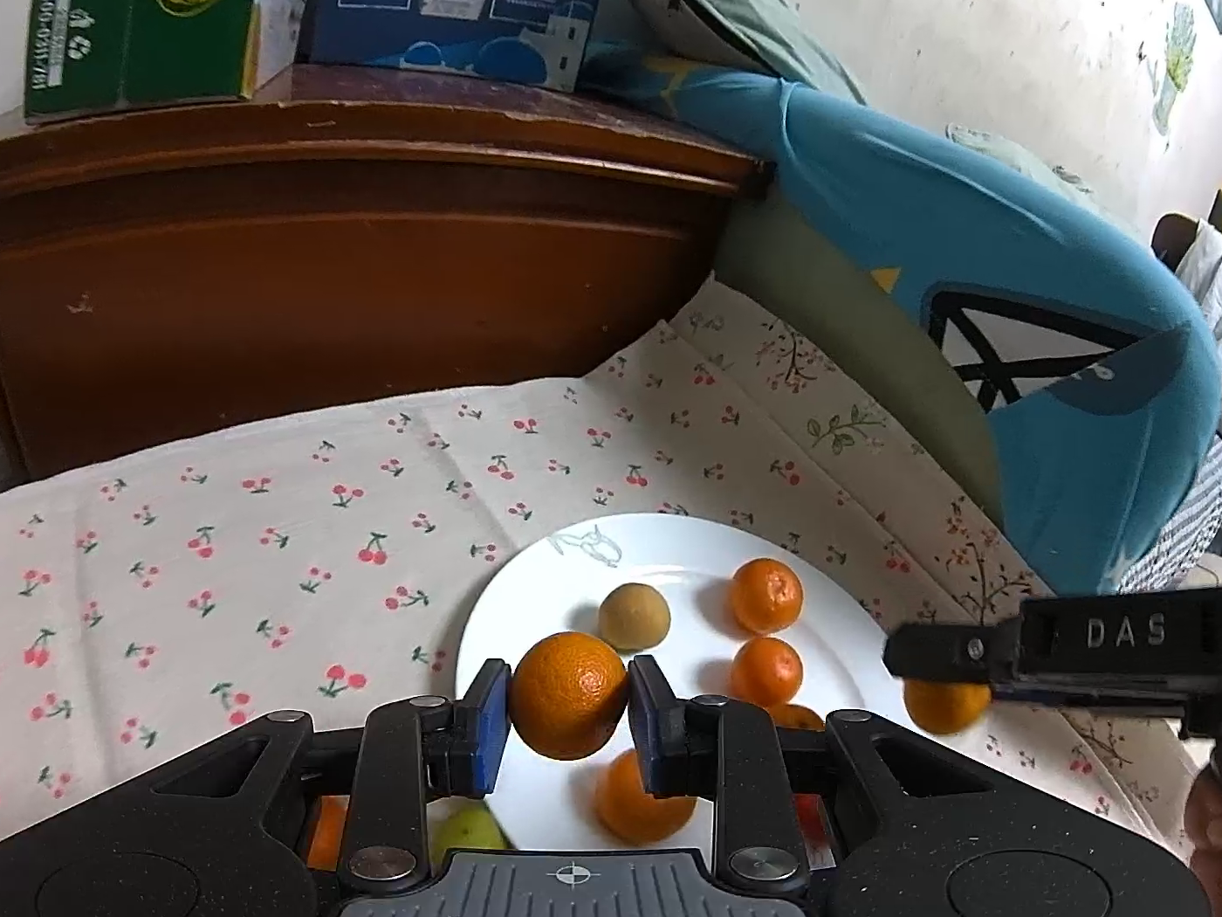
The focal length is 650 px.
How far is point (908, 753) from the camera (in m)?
0.081
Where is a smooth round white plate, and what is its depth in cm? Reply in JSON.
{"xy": [552, 589], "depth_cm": 27.2}
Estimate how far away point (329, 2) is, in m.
0.392
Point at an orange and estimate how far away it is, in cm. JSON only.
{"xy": [571, 679], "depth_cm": 13.9}
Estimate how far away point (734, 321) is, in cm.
38.6
